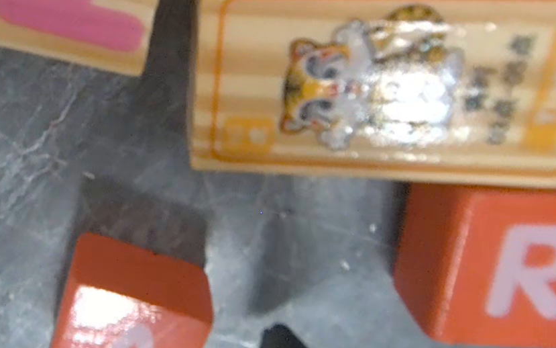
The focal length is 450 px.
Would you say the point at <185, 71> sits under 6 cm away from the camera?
No.
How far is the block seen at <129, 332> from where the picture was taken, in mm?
92 mm.
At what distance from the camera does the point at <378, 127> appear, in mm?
82 mm.
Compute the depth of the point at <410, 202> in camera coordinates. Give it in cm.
10.6 cm.
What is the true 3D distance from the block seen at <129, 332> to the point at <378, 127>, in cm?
5.8 cm.
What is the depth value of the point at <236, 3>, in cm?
6.7 cm.
